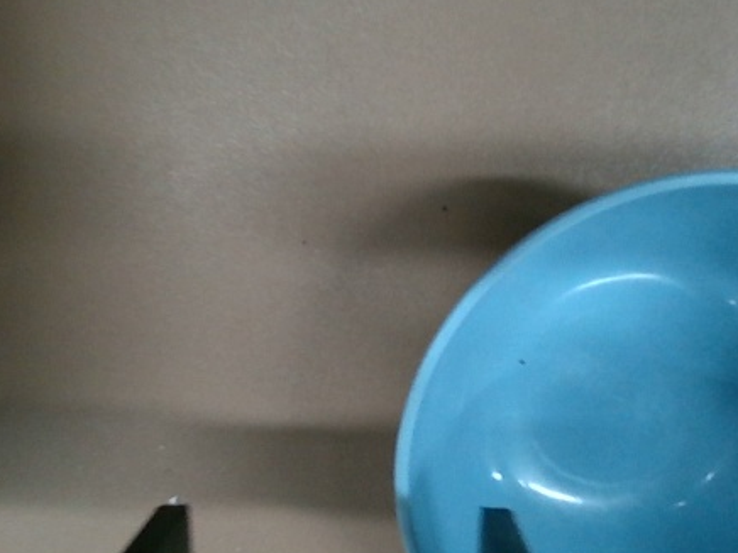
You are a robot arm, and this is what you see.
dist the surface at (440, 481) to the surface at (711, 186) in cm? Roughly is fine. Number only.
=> 10
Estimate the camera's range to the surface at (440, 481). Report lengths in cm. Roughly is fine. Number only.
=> 17
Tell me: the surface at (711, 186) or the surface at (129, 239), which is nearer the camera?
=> surface at (711, 186)
